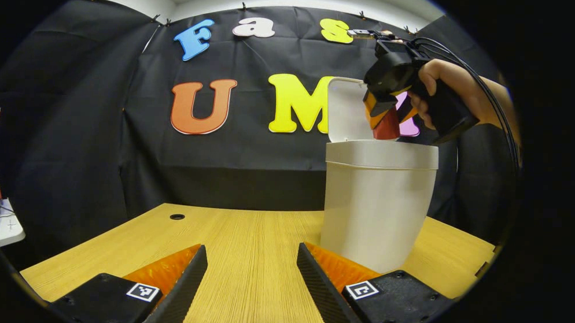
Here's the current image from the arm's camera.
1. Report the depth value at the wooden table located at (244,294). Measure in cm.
20.8 cm.
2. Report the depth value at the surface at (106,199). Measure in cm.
45.9 cm.
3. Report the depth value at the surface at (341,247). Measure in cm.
27.4 cm.
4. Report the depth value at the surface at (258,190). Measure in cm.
67.9 cm.
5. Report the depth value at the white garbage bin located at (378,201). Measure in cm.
24.2 cm.
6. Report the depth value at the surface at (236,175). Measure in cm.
66.4 cm.
